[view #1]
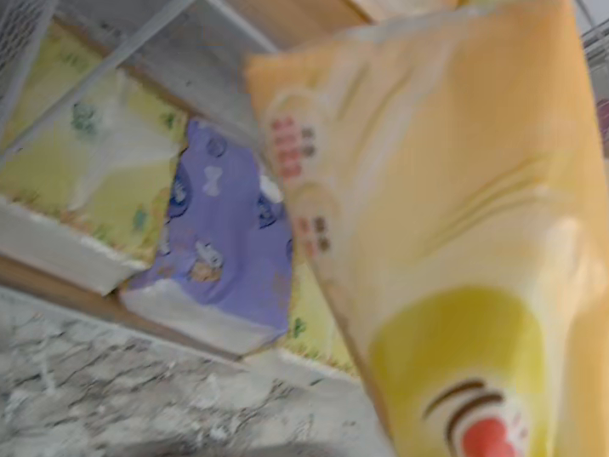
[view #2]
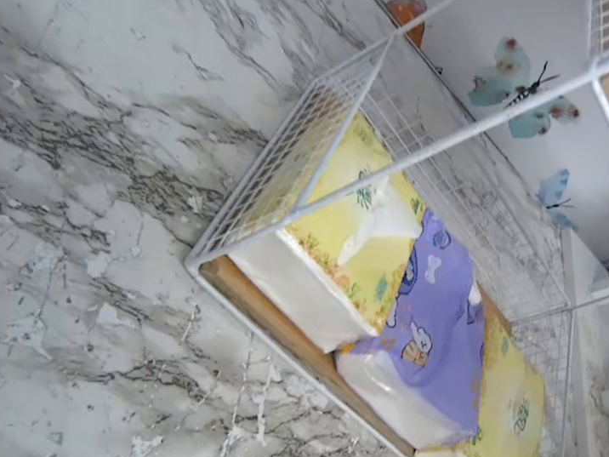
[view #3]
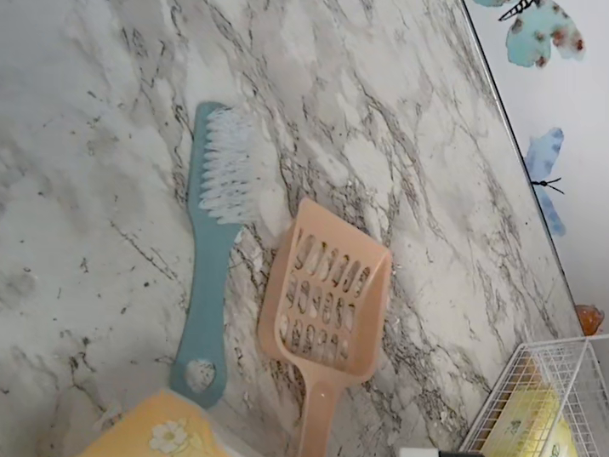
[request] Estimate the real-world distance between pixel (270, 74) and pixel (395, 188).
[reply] 13.2 centimeters
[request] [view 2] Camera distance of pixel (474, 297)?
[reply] 43.6 centimeters
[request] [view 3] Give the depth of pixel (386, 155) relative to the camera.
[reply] 48.3 centimeters
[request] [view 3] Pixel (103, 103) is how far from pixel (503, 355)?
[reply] 40.2 centimeters
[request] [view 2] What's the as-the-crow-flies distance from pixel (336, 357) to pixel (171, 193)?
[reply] 13.0 centimeters
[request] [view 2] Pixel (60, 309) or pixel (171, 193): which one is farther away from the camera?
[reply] pixel (171, 193)
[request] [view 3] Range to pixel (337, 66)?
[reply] 46.2 centimeters
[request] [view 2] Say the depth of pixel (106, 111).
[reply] 35.1 centimeters
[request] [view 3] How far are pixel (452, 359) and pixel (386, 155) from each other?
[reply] 17.6 centimeters
